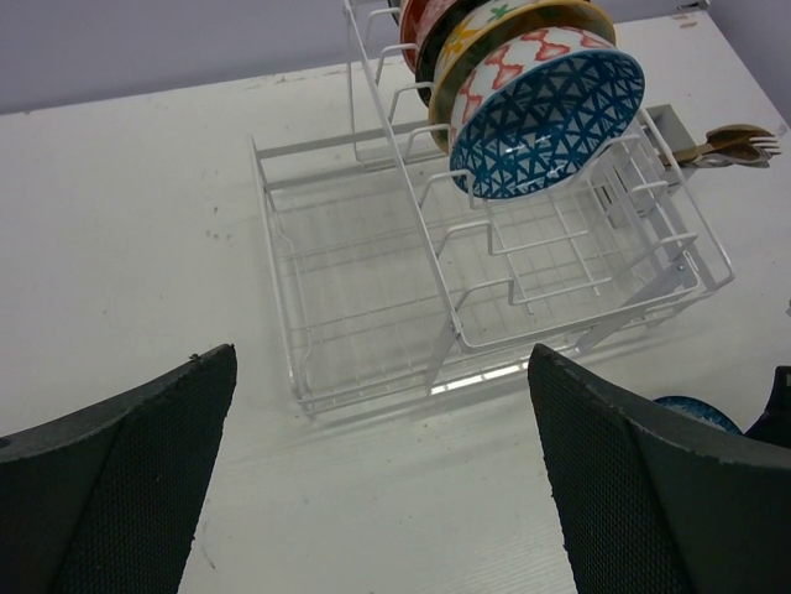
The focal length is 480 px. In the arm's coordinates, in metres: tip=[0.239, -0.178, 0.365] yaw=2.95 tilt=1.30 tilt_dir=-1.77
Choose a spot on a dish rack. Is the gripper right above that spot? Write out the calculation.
Dish rack: at (413, 284)
Going straight down, the gripper lands at: (375, 488)
Error right in the image ≈ 0.038 m
Error up in the image ≈ 0.217 m
Image right, in the arm's axes = (cos(yaw), sin(yaw)) = (cos(2.95), sin(2.95)) = (-0.982, 0.190)
Image up, in the arm's axes = (-sin(yaw), cos(yaw)) = (-0.190, -0.982)
Move = error right · image right + error up · image up = 0.038 · (-0.982, 0.190) + 0.217 · (-0.190, -0.982) = (-0.079, -0.206) m
New position = tip + move = (0.239, -0.178) + (-0.079, -0.206) = (0.160, -0.384) m
Distance to move = √((-0.079)² + (-0.206)²) = 0.221 m
Lined up (within 0.02 m)? 0.221 ≥ 0.02, so no
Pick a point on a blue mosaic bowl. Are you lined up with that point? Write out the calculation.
Blue mosaic bowl: at (525, 133)
Going straight down, the gripper lands at: (375, 488)
Error right in the image ≈ 0.098 m
Error up in the image ≈ 0.208 m
Image right, in the arm's axes = (cos(yaw), sin(yaw)) = (cos(2.95), sin(2.95)) = (-0.982, 0.190)
Image up, in the arm's axes = (-sin(yaw), cos(yaw)) = (-0.190, -0.982)
Move = error right · image right + error up · image up = 0.098 · (-0.982, 0.190) + 0.208 · (-0.190, -0.982) = (-0.136, -0.186) m
New position = tip + move = (0.239, -0.178) + (-0.136, -0.186) = (0.103, -0.364) m
Distance to move = √((-0.136)² + (-0.186)²) = 0.230 m
Lined up (within 0.02 m)? 0.230 ≥ 0.02, so no
